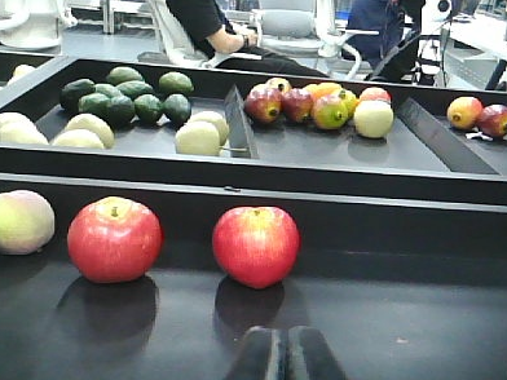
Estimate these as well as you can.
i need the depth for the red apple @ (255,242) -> 0.700 m
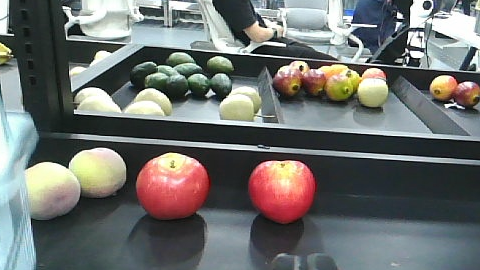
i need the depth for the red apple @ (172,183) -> 0.678 m
